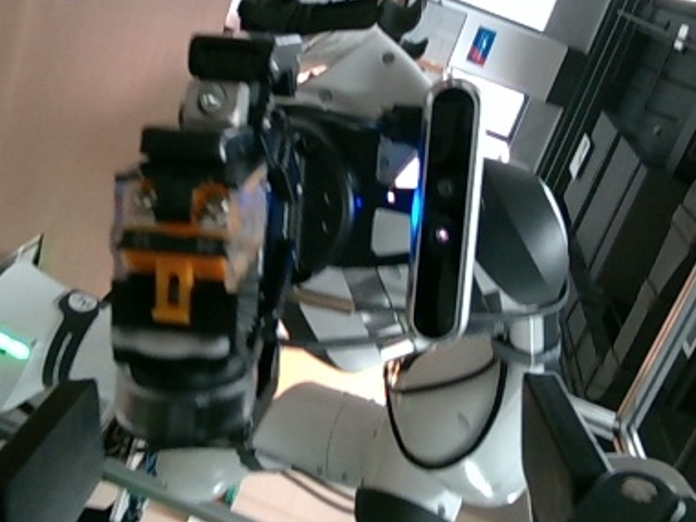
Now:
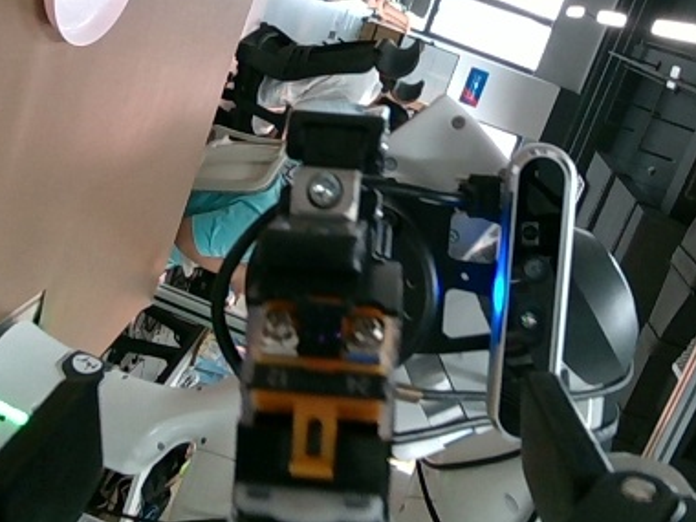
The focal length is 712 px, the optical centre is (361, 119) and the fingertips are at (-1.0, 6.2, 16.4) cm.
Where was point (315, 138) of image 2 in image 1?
[213, 59]
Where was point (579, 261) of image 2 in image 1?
[507, 189]
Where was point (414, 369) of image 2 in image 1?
[359, 289]
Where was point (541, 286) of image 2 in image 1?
[453, 204]
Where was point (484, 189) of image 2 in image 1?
[405, 117]
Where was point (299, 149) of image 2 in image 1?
[199, 68]
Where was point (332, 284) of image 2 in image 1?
[200, 171]
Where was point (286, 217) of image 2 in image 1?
[180, 123]
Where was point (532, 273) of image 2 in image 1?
[444, 192]
